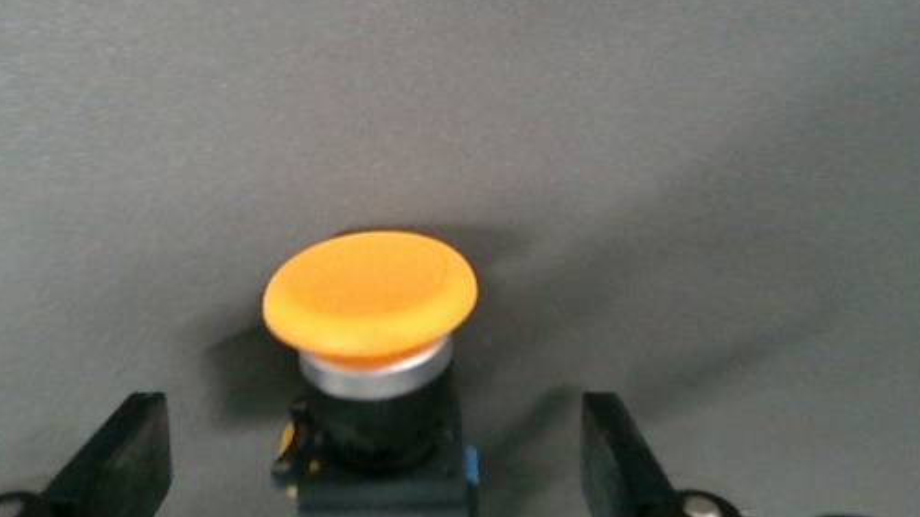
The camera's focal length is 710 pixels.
Looking at the yellow button near (363, 298), how wide is it in cm? Tell me briefly.
Answer:
Measured across, the yellow button near (363, 298) comes to 3.9 cm.
